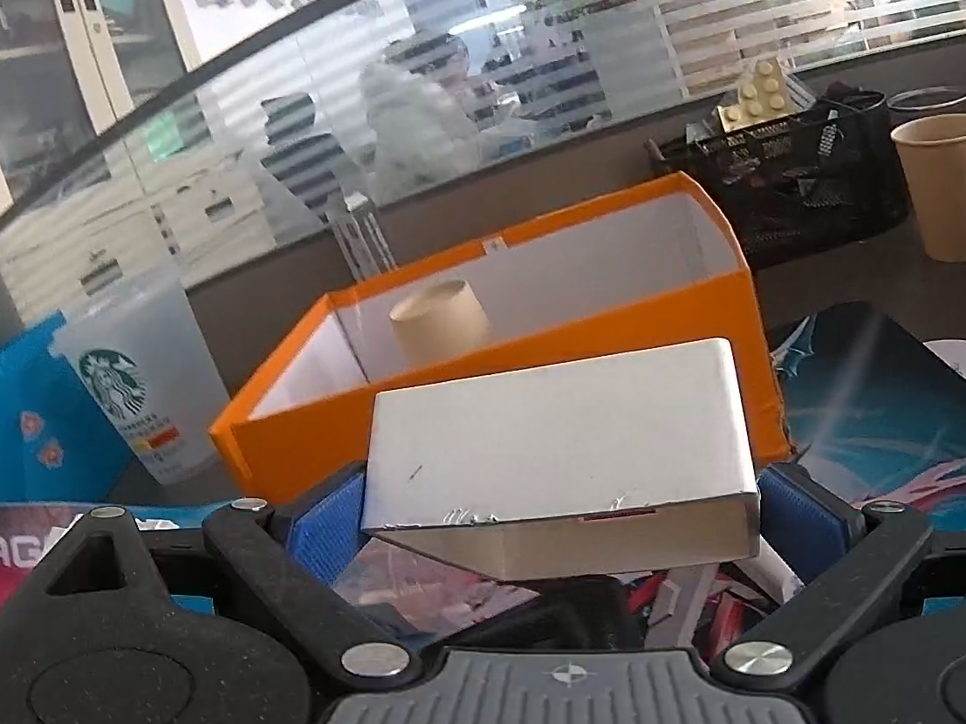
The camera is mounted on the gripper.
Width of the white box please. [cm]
4 cm

